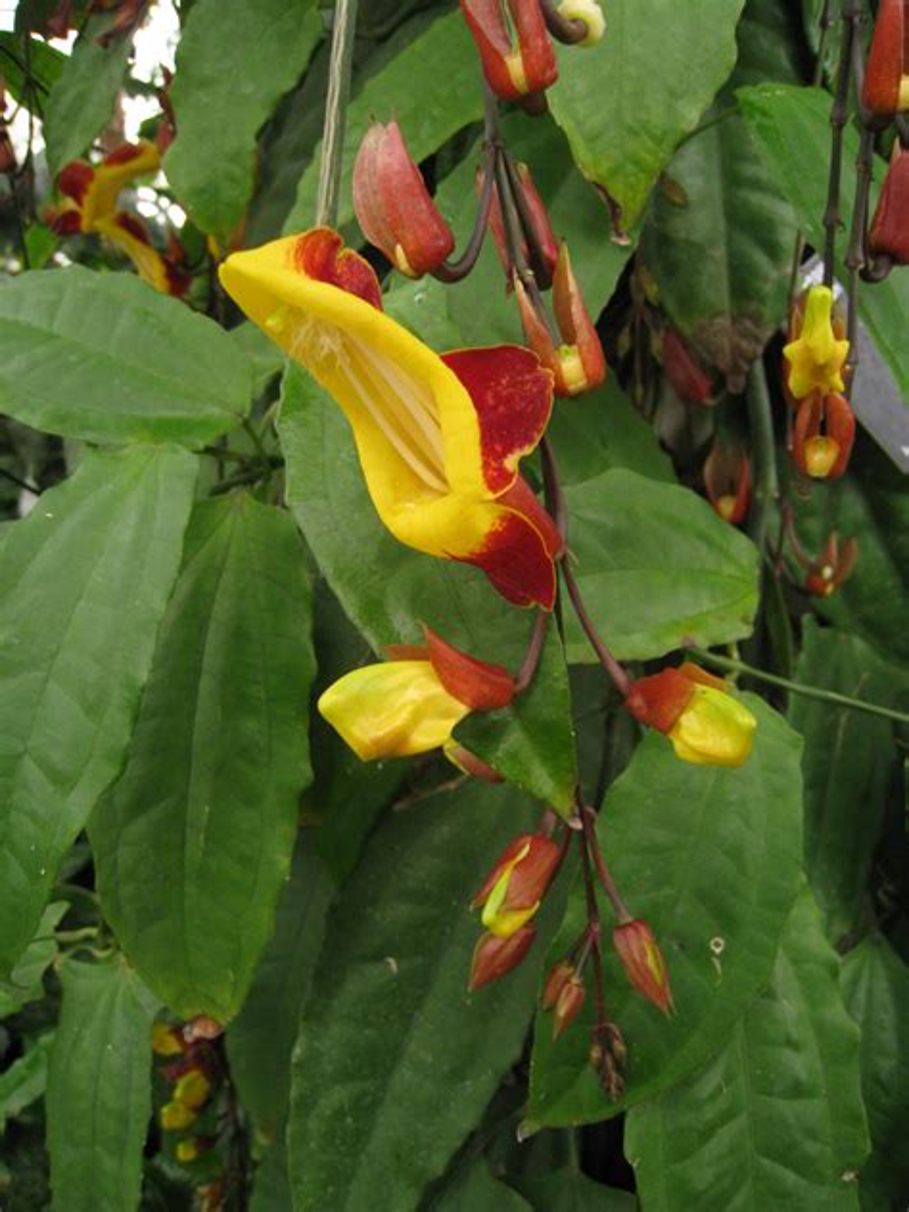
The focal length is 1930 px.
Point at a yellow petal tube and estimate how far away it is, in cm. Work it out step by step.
Location: (378, 401)
Edge pixels: (259, 248), (486, 536)
Apparent span = √((486 − 259)² + (536 − 248)²) = 367 px
True span ≈ 5.2 cm
Distance from the camera = focal length × true span ÷ apparent span = 1930 × 5.2 ÷ 367 = 27.3 cm
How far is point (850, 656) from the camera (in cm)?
44.6
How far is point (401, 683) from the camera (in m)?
0.285
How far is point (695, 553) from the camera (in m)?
0.363
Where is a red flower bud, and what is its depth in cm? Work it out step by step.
Location: (397, 204)
Edge pixels: (367, 131), (424, 273)
Apparent span = √((424 − 367)² + (273 − 131)²) = 153 px
True span ≈ 2.3 cm
Distance from the camera = focal length × true span ÷ apparent span = 1930 × 2.3 ÷ 153 = 29.0 cm
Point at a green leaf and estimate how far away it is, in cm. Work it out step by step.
Location: (213, 764)
Edge pixels: (175, 1009), (252, 499)
Apparent span = √((252 − 175)² + (1009 − 499)²) = 516 px
True span ≈ 9.6 cm
Distance from the camera = focal length × true span ÷ apparent span = 1930 × 9.6 ÷ 516 = 35.9 cm
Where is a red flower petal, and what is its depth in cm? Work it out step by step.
Location: (505, 405)
Edge pixels: (497, 346), (512, 482)
Apparent span = √((512 − 497)² + (482 − 346)²) = 137 px
True span ≈ 1.9 cm
Distance from the camera = focal length × true span ÷ apparent span = 1930 × 1.9 ÷ 137 = 26.8 cm
